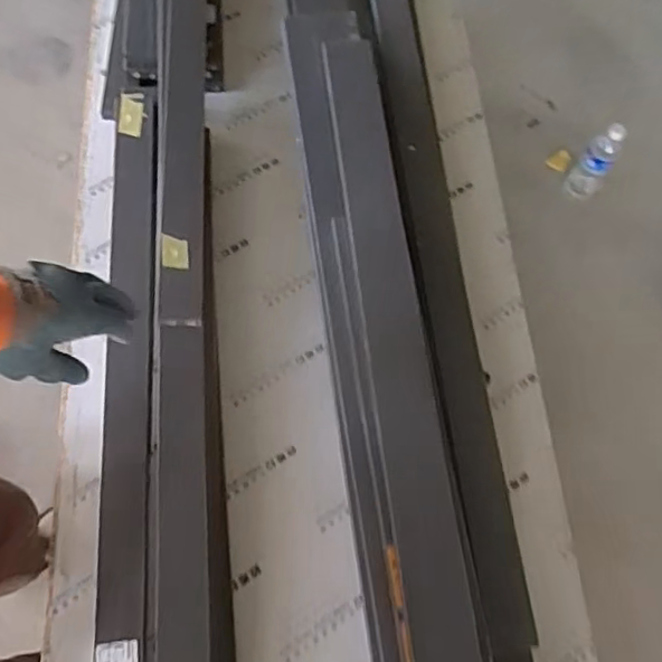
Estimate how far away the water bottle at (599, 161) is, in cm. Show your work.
Endpoints: (622, 124), (572, 197)
Real size ≈ 20.2 cm
Size in pixels = √((622 − 572)² + (197 − 124)²) = 88 px
Focal length ≈ 660 px
Distance from the camera = focal length × real size / size in pixels = 660 × 20.2 / 88 = 151.5 cm
